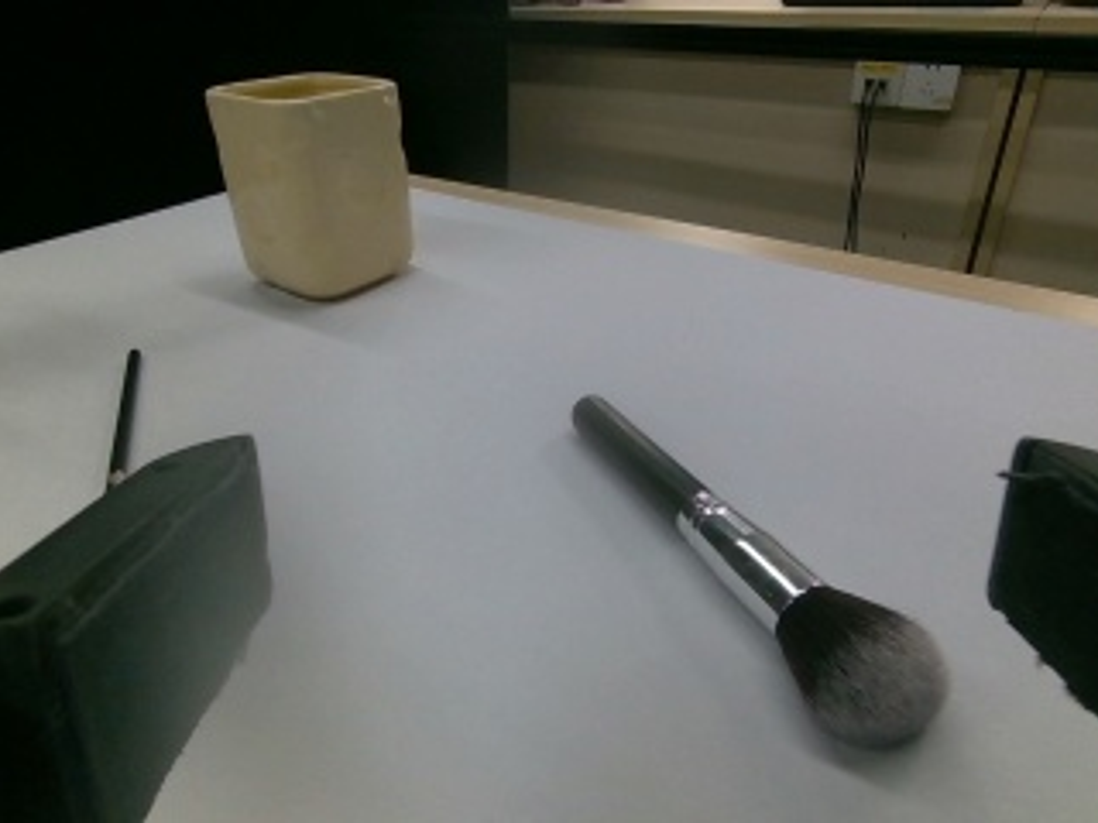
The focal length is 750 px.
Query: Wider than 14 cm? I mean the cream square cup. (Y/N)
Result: N
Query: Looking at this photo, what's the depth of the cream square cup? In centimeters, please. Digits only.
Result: 38.1
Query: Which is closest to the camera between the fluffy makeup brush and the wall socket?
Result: fluffy makeup brush
